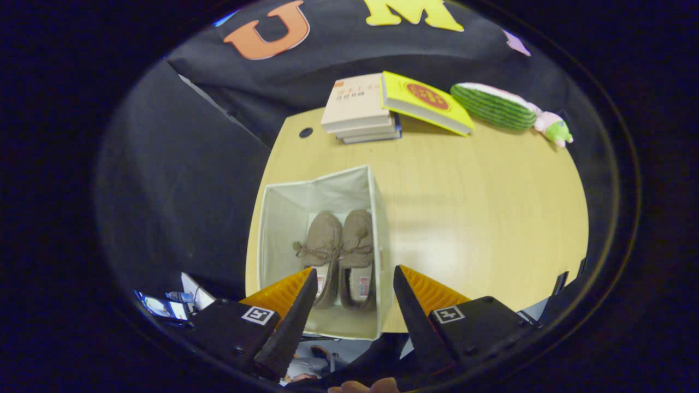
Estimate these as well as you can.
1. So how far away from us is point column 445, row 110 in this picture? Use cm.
35.5
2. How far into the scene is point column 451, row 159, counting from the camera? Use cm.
39.6
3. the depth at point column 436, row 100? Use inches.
14.4
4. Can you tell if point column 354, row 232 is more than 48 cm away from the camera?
no
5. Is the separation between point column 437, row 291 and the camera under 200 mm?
yes
